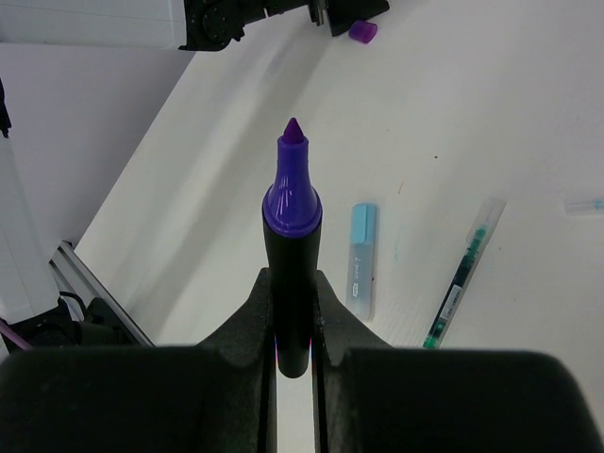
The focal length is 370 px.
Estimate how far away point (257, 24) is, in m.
0.632
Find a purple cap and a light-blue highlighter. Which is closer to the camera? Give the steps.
Purple cap: pixel (362, 31), depth: about 47.6 cm
Light-blue highlighter: pixel (360, 260), depth: about 35.7 cm
Depths: 35.7 < 47.6
Closer: light-blue highlighter
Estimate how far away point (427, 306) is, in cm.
32.1
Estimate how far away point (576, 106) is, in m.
0.317
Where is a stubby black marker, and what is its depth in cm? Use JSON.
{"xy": [291, 245], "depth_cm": 10.1}
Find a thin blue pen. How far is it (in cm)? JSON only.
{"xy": [585, 205], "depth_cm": 28.7}
